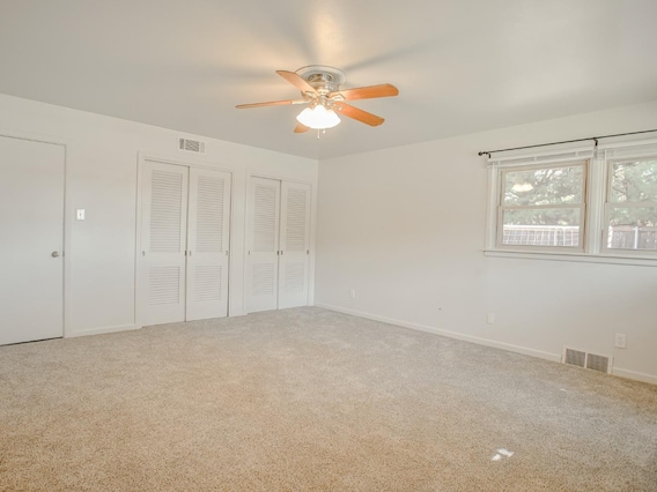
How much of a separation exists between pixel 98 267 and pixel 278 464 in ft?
10.7

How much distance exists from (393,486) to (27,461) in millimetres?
1784

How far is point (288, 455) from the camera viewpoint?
1988mm

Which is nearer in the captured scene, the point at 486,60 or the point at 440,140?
the point at 486,60

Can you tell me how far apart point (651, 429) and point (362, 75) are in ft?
9.94

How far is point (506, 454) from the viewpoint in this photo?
6.90ft

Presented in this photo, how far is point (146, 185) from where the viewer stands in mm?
4389

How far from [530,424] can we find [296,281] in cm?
401

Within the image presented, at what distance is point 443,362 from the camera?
3620 mm

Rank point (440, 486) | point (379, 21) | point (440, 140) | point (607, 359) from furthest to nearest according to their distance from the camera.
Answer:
point (440, 140) > point (607, 359) > point (379, 21) > point (440, 486)

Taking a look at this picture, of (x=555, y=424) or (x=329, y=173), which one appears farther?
(x=329, y=173)

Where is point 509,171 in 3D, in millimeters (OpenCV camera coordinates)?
(1960, -811, 4183)

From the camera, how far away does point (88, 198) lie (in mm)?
3972

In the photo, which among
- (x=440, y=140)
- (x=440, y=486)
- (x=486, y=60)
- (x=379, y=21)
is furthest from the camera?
(x=440, y=140)

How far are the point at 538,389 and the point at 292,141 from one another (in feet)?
12.4

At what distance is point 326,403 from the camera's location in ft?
8.58

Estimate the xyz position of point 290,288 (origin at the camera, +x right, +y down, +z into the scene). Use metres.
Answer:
(-0.60, 0.66, 5.92)

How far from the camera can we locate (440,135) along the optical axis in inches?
177

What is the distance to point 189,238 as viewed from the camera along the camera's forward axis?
477 centimetres

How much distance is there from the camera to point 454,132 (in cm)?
434

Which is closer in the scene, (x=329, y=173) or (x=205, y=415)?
(x=205, y=415)

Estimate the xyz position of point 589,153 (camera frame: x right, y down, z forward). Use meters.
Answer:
(2.41, -0.86, 3.59)

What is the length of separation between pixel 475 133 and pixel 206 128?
311 centimetres
